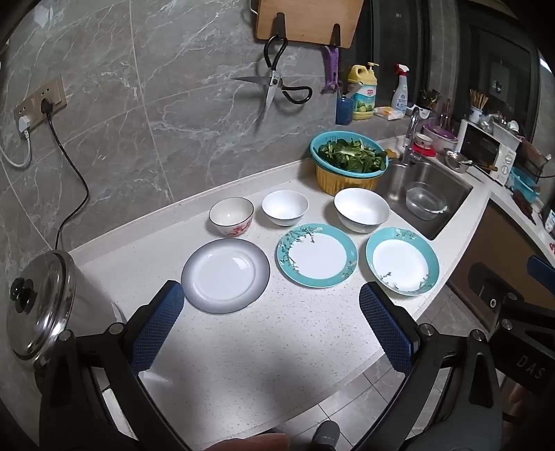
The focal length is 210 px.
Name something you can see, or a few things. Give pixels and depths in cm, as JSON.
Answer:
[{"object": "grey-rimmed plate", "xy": [225, 276], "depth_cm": 52.9}]

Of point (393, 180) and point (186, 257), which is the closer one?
point (186, 257)

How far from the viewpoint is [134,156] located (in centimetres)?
49.4

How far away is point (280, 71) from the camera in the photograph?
54.0 cm

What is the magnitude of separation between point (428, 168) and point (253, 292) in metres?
1.264

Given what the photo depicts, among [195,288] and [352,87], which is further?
[352,87]

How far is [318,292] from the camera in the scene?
474 millimetres

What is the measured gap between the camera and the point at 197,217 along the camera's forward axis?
708 mm

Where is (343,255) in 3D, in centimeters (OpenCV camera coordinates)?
(20.6, 8.8, 54.2)

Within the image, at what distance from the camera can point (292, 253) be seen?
56.2cm

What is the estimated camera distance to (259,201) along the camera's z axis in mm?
747

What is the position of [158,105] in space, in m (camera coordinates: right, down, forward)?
(-0.292, -0.314, 0.445)

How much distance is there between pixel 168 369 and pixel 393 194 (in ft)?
4.387

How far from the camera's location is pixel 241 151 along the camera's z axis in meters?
0.668

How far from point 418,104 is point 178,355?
1951 mm

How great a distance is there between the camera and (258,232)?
0.639m

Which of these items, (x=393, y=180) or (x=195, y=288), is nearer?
(x=195, y=288)

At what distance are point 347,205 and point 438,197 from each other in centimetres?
86.0
